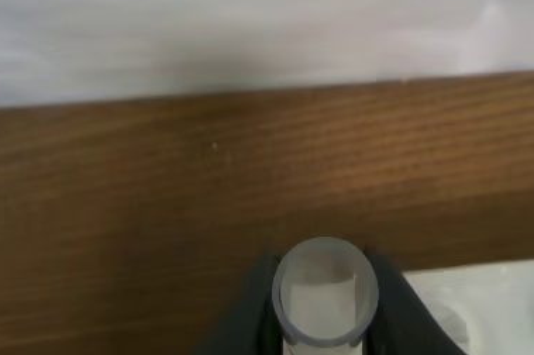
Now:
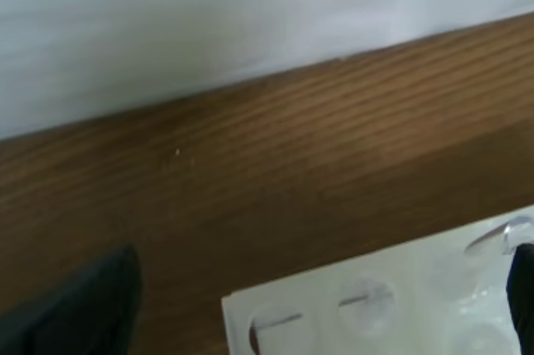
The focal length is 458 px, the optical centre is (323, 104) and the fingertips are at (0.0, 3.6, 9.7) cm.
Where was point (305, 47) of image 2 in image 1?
[366, 61]
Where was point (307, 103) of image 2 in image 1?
[361, 119]
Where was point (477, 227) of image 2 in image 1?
out of view
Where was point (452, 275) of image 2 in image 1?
out of view
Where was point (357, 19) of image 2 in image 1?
[427, 39]
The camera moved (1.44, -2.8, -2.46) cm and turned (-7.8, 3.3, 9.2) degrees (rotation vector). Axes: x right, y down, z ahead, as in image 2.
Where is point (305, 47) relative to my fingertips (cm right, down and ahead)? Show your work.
In image 1: (366, 61)
Lens distortion: small
Corrected for the turn = (366, 61) rotated by (7.8, -3.3, -9.2) degrees = (328, -7)
Parallax in y = -7 - 47 = -54 px
Pixels from centre = -7 - 104 = -111 px
Depth = (focal length × move down - pixels from centre × move ahead) / parallax = (458 × (-2.8) - (-111) × (-2.46)) / (-54) = (-1282.4 - 273.06) / (-54) = -1555.46 / (-54) = 28.8 cm
Right of the camera = (x - centre x) × depth / focal length = (305 - 323) × 28.8 / 458 = -1.1 cm
Down from the camera = (y - centre y) × depth / focal length = (47 - 104) × 28.8 / 458 = -3.6 cm
Offset = (right, down, depth) - fingertips = (-1.1, -3.6, 28.8) - (0.0, 3.6, 9.7) = (-1.1, -7.2, 19.1) cm
Would the fingertips close on that exact spot? no
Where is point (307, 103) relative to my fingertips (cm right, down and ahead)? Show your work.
In image 1: (361, 119)
Lens distortion: small
Corrected for the turn = (361, 119) rotated by (7.8, -3.3, -9.2) degrees = (332, 53)
Parallax in y = 53 - 103 = -50 px
Pixels from centre = 53 - 104 = -51 px
Depth = (focal length × move down - pixels from centre × move ahead) / parallax = (458 × (-2.8) - (-51) × (-2.46)) / (-50) = (-1282.4 - 125.46) / (-50) = -1407.86 / (-50) = 28.2 cm
Right of the camera = (x - centre x) × depth / focal length = (307 - 323) × 28.2 / 458 = -1.0 cm
Down from the camera = (y - centre y) × depth / focal length = (103 - 104) × 28.2 / 458 = -0.1 cm
Offset = (right, down, depth) - fingertips = (-1.0, -0.1, 28.2) - (0.0, 3.6, 9.7) = (-1.0, -3.7, 18.5) cm
Would the fingertips close on that exact spot? no
